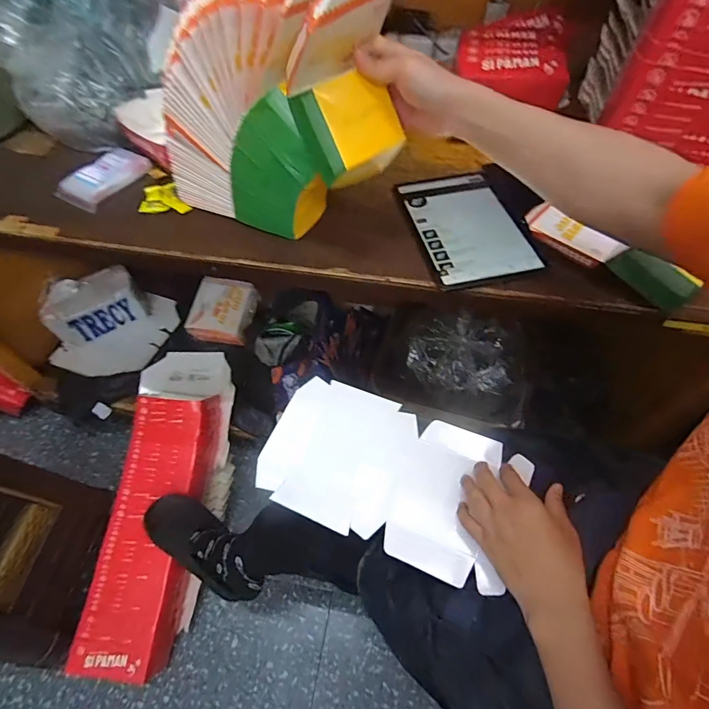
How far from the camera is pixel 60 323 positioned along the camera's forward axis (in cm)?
123.6

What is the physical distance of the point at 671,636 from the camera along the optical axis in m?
0.328

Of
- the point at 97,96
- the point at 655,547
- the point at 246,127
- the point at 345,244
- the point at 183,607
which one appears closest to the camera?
the point at 655,547

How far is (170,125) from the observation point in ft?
1.867

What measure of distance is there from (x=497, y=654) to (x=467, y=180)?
666 millimetres

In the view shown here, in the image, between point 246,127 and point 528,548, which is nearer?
point 528,548

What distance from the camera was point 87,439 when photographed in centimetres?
133.5

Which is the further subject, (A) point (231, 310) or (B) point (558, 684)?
(A) point (231, 310)

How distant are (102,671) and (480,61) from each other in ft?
4.584

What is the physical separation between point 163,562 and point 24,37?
43.76 inches

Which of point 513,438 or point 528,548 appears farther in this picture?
point 513,438

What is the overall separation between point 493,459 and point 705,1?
0.544 metres

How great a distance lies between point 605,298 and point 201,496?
3.094 ft

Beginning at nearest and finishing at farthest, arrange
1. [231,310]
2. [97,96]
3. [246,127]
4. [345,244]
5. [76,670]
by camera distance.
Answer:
1. [246,127]
2. [345,244]
3. [97,96]
4. [76,670]
5. [231,310]

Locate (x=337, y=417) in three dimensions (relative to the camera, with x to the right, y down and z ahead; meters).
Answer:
(-0.024, 0.087, 0.568)

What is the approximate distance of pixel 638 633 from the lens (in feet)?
1.113

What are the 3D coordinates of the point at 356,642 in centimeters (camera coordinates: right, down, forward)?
(0.5, 70.9, 101.6)

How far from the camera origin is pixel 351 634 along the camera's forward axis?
1.025 meters

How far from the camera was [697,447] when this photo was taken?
0.364 metres

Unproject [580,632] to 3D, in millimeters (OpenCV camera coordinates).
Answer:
(188, 232, 344)

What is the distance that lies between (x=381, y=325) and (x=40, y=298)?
1.037 m

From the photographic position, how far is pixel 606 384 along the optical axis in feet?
2.822

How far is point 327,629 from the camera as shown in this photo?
1.033 m
